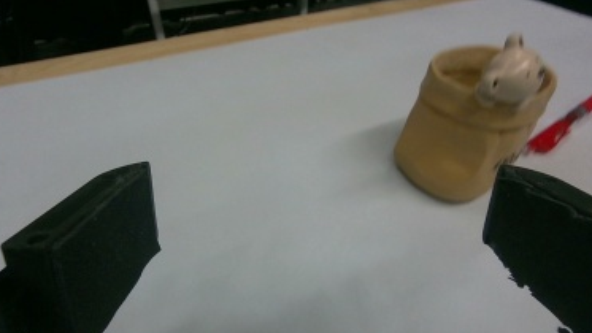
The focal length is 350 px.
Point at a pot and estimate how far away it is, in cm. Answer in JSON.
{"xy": [465, 122], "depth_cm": 19.5}
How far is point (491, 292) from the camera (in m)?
0.18
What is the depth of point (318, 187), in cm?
24.0
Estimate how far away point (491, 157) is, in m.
0.20
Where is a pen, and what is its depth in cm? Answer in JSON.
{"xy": [567, 121], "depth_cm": 28.9}
